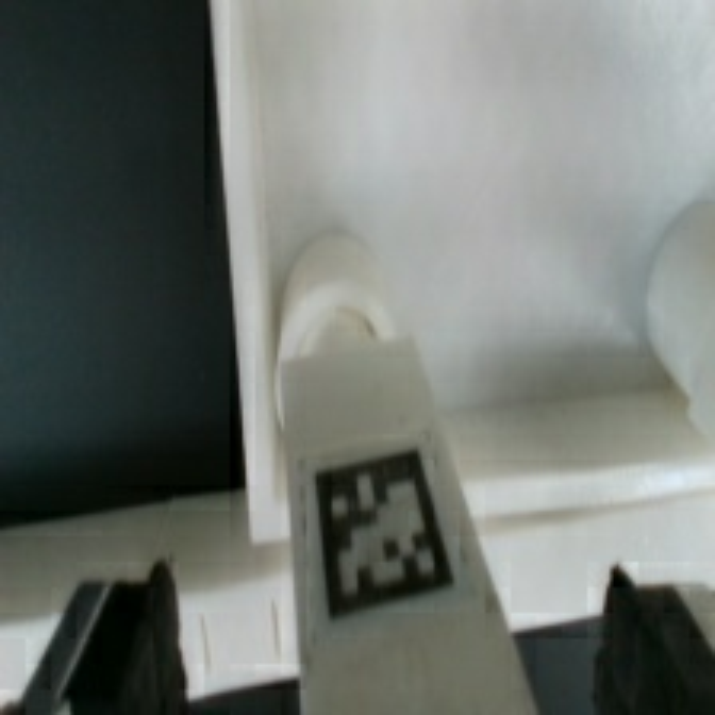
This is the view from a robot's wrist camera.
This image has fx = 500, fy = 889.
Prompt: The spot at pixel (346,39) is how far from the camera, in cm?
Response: 13.6 centimetres.

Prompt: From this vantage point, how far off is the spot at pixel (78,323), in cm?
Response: 14.9 centimetres.

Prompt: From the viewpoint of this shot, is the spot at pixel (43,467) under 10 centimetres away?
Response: No.

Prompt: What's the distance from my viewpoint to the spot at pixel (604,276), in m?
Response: 0.157 metres.

